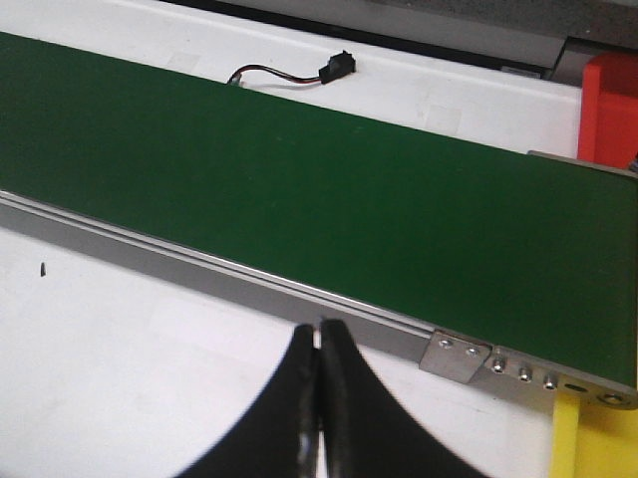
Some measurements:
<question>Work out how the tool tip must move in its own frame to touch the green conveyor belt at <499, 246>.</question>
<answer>0.113 m to the right, 0.051 m down and 0.194 m forward.</answer>
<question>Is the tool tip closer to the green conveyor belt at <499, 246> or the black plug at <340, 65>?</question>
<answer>The green conveyor belt.</answer>
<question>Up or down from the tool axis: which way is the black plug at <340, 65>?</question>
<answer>Up.</answer>
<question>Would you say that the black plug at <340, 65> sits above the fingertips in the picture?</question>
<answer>Yes.</answer>
